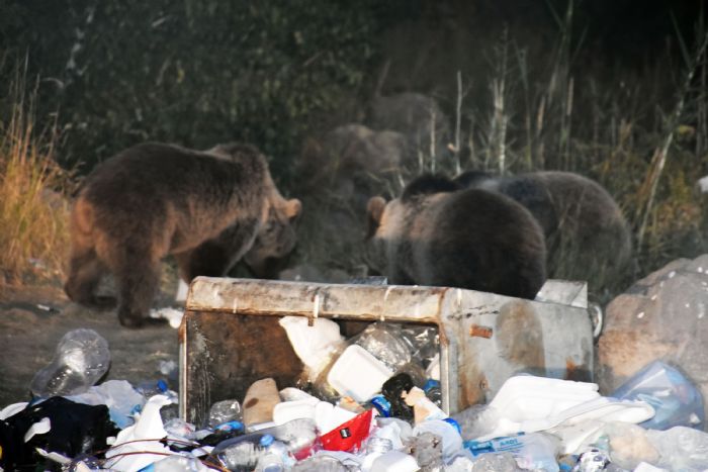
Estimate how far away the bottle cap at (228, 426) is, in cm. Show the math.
Opposite edges: (215, 426), (243, 425)
Physical span: about 13.8 cm
Apparent span = sqrt((243 - 215)^2 + (426 - 425)^2) = 28 px
Focal length: about 2000 px
Distance from the camera = focal length * physical span / apparent span = 2000 * 13.8 / 28 = 985.7 cm
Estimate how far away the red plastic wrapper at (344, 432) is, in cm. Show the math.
Opposite edges: (320, 447), (375, 415)
Physical span: about 28.4 cm
Apparent span = sqrt((375 - 320)^2 + (447 - 415)^2) = 64 px
Distance from the camera = focal length * physical span / apparent span = 2000 * 28.4 / 64 = 887.5 cm
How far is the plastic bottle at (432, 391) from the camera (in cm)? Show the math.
Opposite edges: (438, 380), (438, 406)
Physical span: about 13.5 cm
Apparent span = 406 - 380 = 26 px
Distance from the camera = focal length * physical span / apparent span = 2000 * 13.5 / 26 = 1038.5 cm
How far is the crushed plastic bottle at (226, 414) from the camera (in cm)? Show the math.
Opposite edges: (208, 413), (241, 413)
Physical span: about 17.6 cm
Apparent span = 241 - 208 = 33 px
Distance from the camera = focal length * physical span / apparent span = 2000 * 17.6 / 33 = 1066.7 cm
